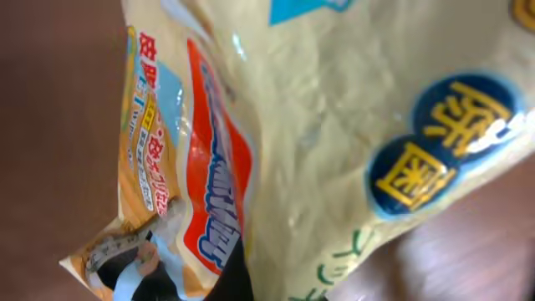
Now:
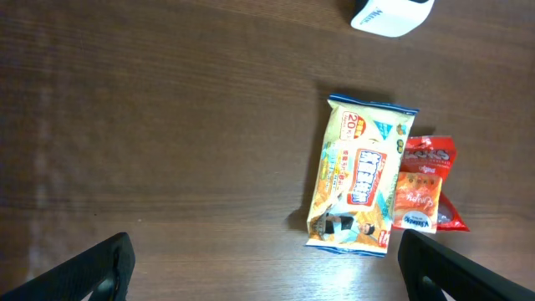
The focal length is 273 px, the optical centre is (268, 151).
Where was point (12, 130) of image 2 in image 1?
out of view
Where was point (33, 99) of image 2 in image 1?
out of view
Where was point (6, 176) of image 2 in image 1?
out of view
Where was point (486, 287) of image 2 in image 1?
on the gripper
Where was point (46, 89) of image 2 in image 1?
out of view
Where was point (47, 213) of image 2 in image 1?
out of view
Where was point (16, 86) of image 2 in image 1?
out of view
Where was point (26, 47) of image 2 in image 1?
out of view
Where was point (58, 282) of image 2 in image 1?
on the gripper
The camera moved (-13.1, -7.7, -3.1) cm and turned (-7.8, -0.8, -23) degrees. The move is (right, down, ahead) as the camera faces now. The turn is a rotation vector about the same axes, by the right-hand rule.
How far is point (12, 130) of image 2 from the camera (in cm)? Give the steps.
Match in image 1: out of view, so can't triangulate
Estimated depth ≈ 30.8 cm
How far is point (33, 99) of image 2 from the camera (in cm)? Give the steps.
Match in image 1: out of view, so can't triangulate
Estimated depth ≈ 31.0 cm
